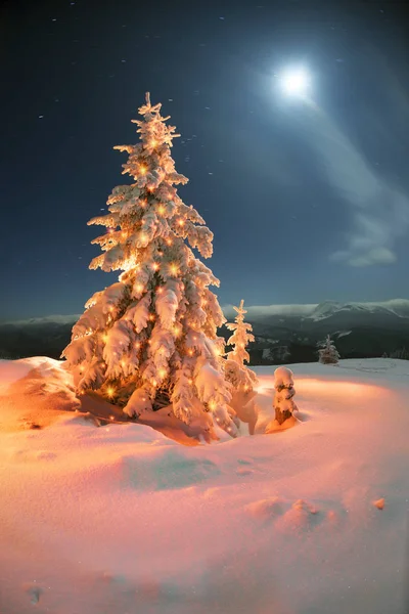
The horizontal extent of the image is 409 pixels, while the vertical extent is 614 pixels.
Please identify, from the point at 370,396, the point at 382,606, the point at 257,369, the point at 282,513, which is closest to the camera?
the point at 382,606

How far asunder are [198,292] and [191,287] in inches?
12.4

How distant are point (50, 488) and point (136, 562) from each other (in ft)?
6.71

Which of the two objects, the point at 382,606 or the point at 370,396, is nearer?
the point at 382,606

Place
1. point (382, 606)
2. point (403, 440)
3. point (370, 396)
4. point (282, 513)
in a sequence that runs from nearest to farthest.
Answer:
point (382, 606)
point (282, 513)
point (403, 440)
point (370, 396)

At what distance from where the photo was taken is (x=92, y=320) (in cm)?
999

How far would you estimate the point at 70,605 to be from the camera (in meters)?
2.94

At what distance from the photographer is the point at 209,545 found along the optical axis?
3852mm

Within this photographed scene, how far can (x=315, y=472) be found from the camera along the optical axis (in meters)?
6.18

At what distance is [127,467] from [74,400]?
4.55 m

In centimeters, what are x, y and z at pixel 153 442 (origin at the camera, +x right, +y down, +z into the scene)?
(-112, 299, 690)

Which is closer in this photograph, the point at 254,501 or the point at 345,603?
the point at 345,603

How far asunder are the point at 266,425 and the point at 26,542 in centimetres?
925

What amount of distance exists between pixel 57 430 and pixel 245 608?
5.38m

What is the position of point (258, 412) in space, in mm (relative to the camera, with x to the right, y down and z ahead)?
(2280, 4495, 13266)

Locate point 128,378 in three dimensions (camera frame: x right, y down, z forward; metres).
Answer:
(-2.63, 2.45, 10.77)

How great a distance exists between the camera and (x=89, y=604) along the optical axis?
117 inches

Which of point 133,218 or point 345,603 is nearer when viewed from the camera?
point 345,603

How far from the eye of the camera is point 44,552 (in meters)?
3.55

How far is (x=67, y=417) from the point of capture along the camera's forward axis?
7.77 meters

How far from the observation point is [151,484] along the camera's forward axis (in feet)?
17.1

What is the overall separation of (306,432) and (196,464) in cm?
406

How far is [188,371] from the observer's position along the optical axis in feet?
33.8
